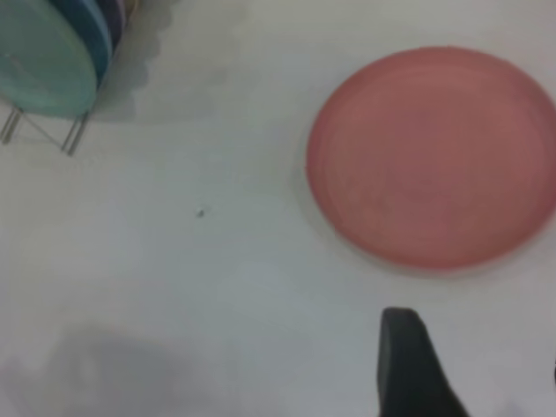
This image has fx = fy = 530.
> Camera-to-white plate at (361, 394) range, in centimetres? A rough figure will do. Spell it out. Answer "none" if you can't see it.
none
